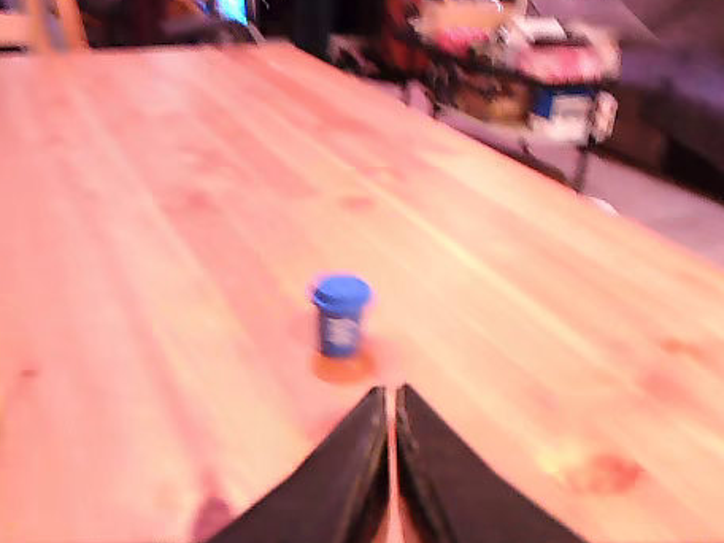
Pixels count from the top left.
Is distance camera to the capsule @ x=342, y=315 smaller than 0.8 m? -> yes
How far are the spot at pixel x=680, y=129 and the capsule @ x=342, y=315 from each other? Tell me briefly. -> ~2.79 m
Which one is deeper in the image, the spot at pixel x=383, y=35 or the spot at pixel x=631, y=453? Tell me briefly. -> The spot at pixel x=383, y=35, by depth.
